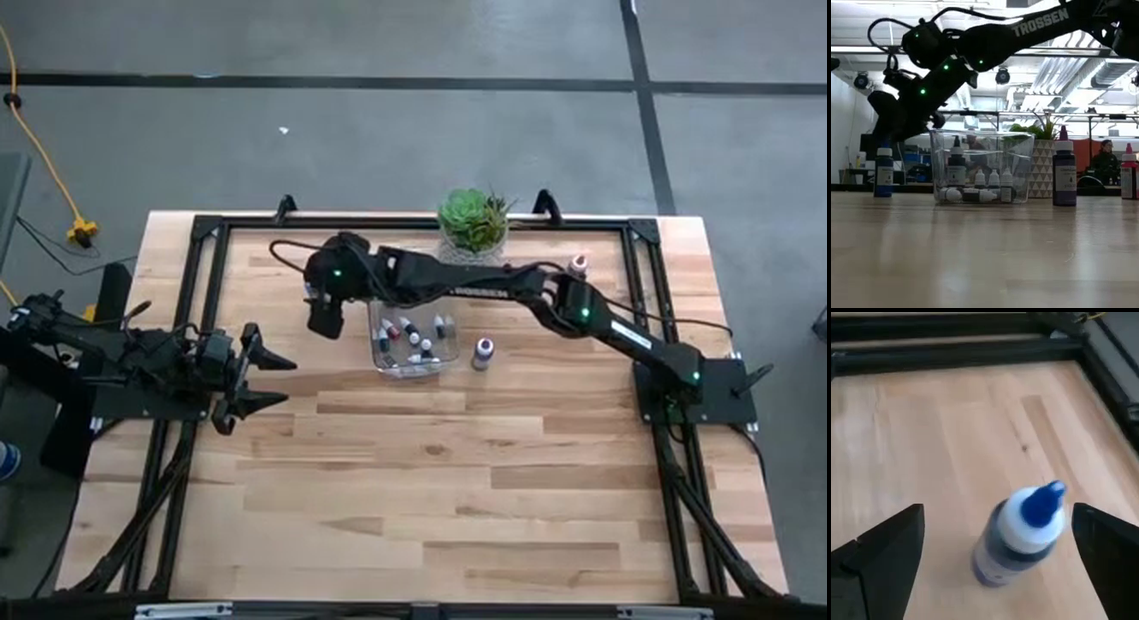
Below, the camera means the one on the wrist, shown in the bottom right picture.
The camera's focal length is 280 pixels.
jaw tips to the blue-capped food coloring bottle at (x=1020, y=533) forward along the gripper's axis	7 mm
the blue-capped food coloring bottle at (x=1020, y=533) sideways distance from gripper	right 9 mm
